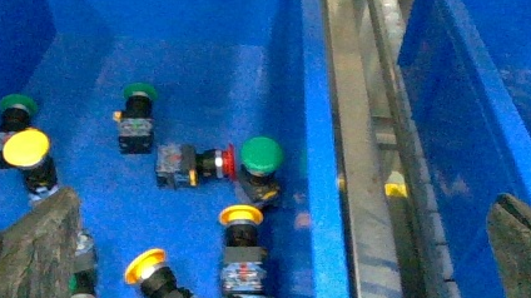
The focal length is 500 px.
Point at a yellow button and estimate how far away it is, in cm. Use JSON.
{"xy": [26, 148], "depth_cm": 43.9}
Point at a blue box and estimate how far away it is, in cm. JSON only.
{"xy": [72, 8], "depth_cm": 67.7}
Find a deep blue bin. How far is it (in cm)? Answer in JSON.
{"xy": [516, 60], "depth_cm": 66.9}
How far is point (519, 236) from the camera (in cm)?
9.0
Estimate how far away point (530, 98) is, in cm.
63.4
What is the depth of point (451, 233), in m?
0.44
